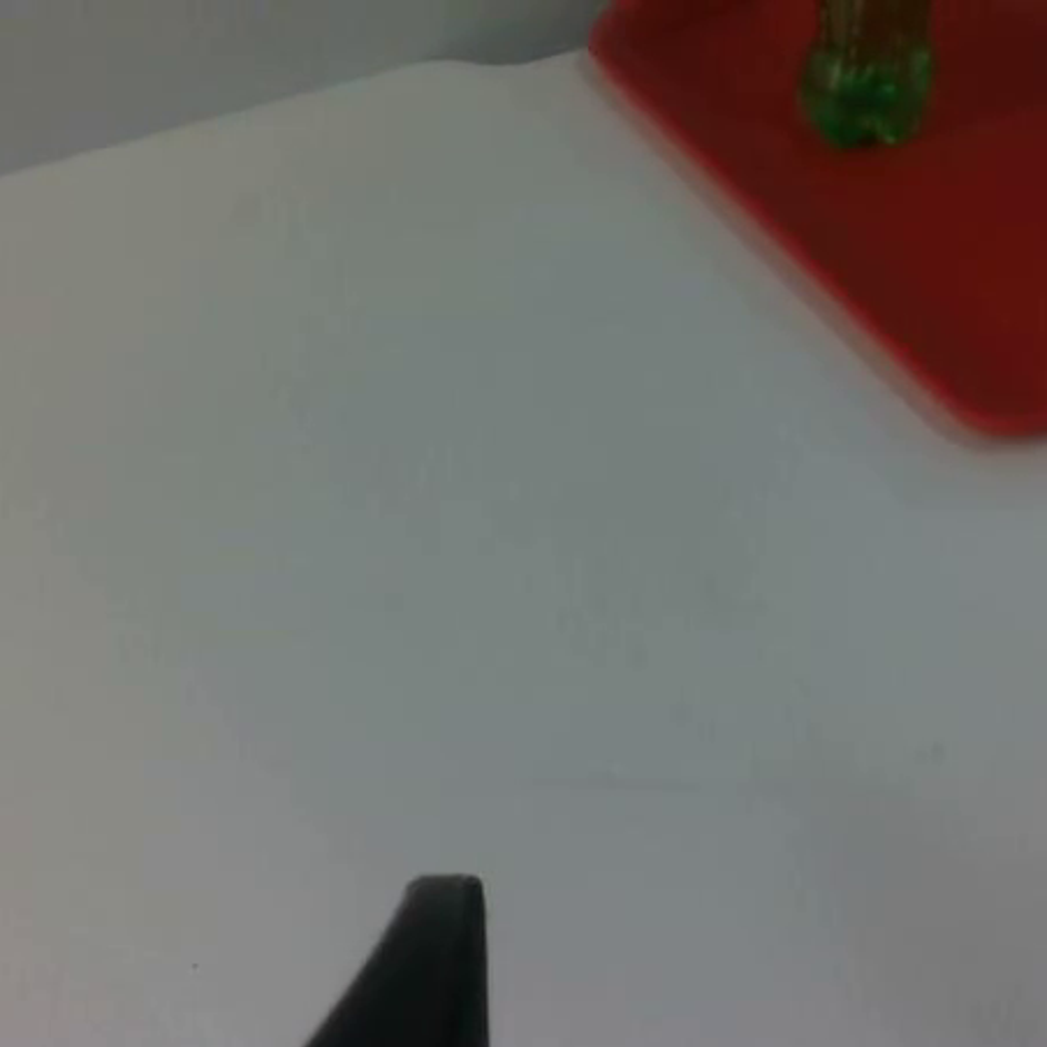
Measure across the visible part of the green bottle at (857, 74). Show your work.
Physical size ≈ 5.7 cm
Edge pixels: (802, 74), (932, 74)
Apparent size = 932 − 802 = 130 px
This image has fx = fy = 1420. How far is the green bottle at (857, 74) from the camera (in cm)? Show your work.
Distance from the camera = focal length × physical size / apparent size = 1420 × 5.7 / 130 = 62.3 cm
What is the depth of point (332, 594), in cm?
51.5
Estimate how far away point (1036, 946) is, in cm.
40.6
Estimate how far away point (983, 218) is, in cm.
61.4
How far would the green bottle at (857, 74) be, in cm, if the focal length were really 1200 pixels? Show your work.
Distance from the camera = focal length × physical size / apparent size = 1200 × 5.7 / 130 = 52.6 cm
